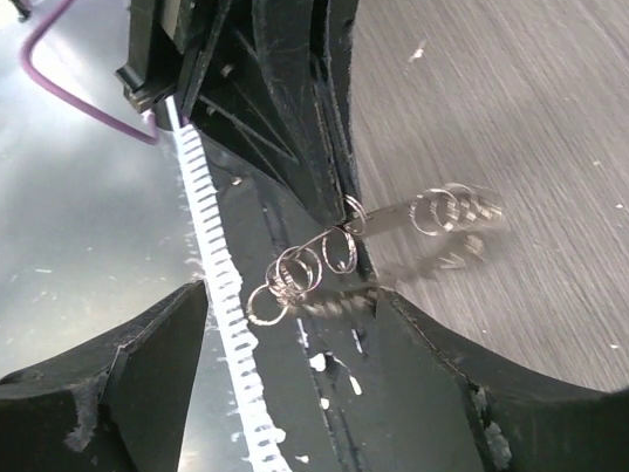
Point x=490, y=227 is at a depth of 34.0 cm.
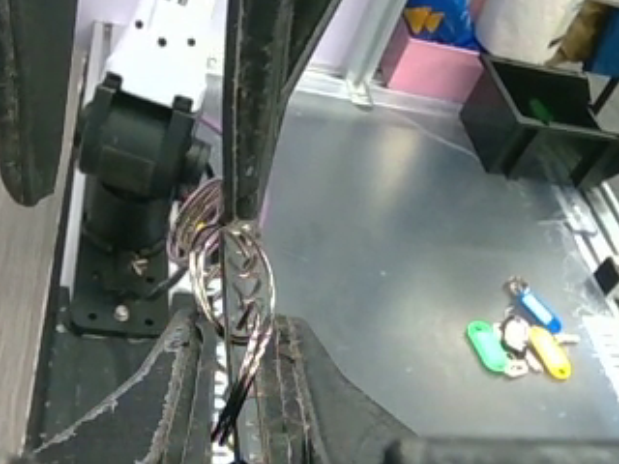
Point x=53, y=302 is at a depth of 53.7 cm.
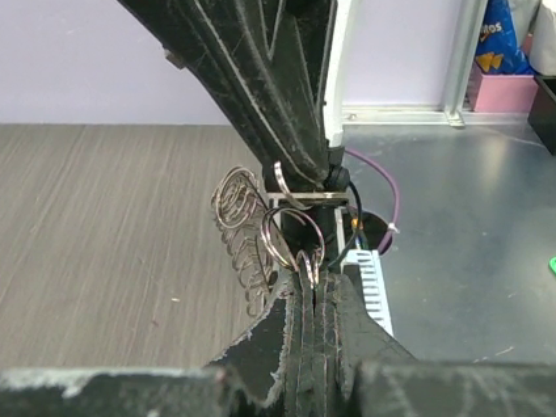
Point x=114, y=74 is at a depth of 80.7 cm.
